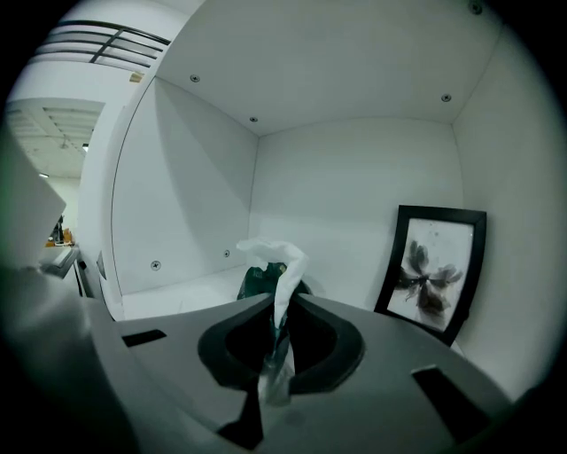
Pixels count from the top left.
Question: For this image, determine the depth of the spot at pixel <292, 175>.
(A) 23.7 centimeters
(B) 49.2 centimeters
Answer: (A)

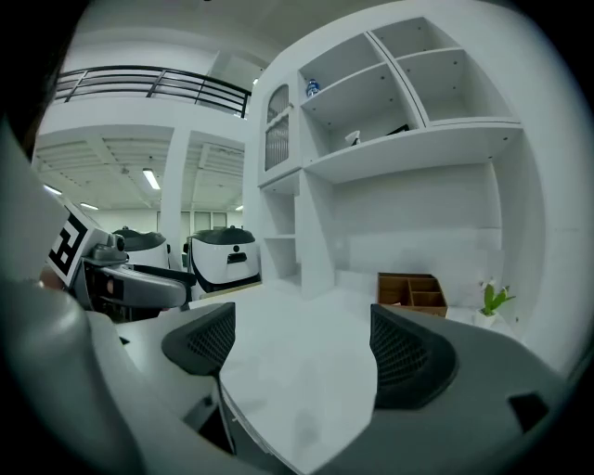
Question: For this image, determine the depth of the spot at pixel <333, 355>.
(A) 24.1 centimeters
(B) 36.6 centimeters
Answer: (A)

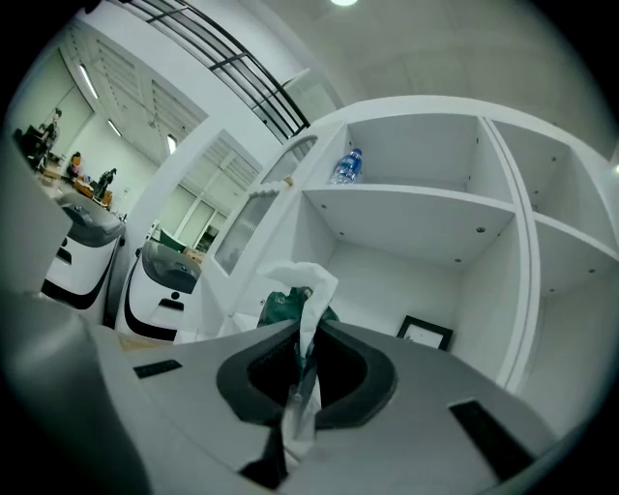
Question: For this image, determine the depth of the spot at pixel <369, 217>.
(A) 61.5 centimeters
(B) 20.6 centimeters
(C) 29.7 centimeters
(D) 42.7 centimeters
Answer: (C)

